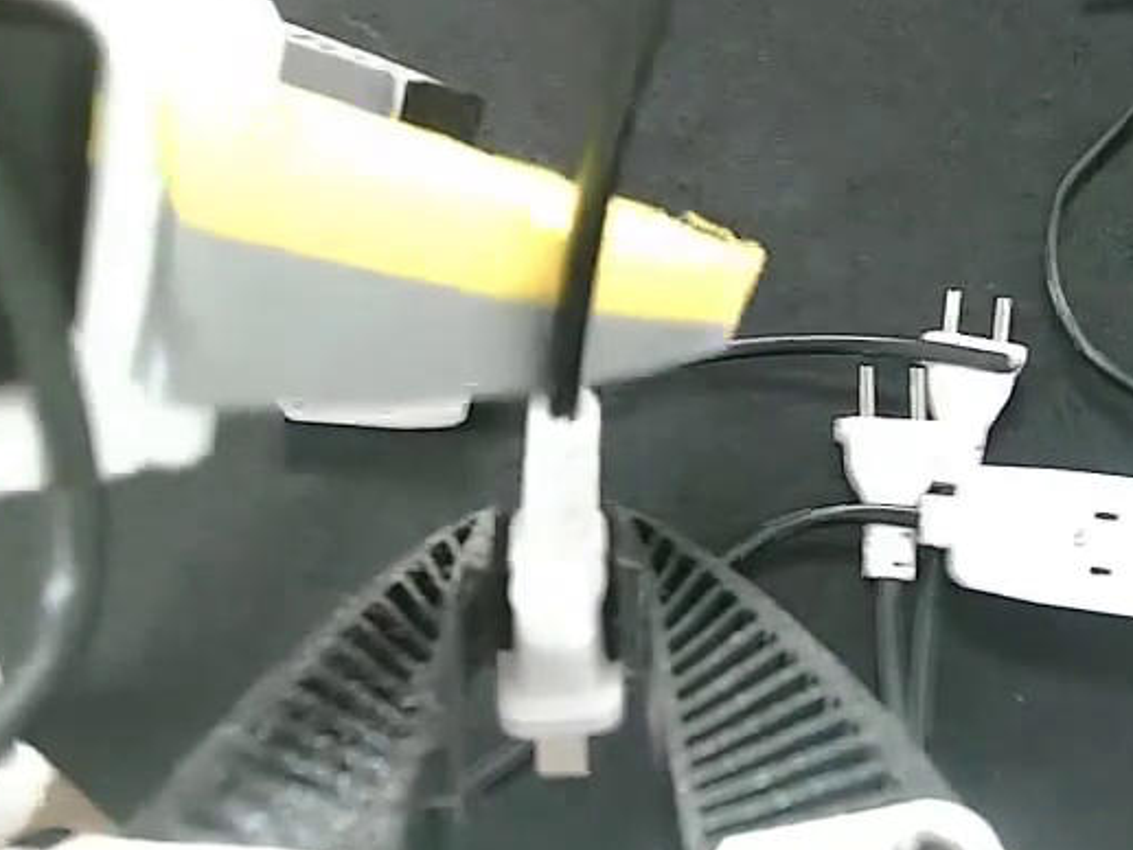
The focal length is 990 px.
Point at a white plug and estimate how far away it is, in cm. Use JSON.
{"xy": [1096, 542], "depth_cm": 21.0}
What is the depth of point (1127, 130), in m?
0.281
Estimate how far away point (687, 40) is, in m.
0.309
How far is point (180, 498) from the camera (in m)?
0.256
